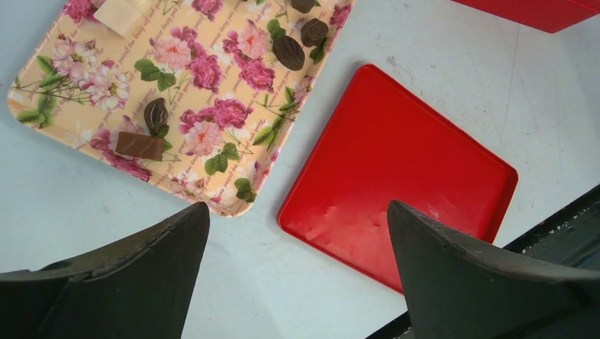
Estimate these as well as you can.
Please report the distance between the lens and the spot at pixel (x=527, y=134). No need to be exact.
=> 40cm
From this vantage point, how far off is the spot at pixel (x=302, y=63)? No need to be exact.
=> 31cm
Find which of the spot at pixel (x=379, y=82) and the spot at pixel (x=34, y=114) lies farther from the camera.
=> the spot at pixel (x=379, y=82)
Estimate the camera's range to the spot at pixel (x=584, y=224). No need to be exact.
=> 41cm
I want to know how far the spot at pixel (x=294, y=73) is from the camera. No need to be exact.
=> 31cm
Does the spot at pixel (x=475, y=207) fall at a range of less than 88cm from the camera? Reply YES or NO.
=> YES
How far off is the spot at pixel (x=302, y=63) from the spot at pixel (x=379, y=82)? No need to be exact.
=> 9cm
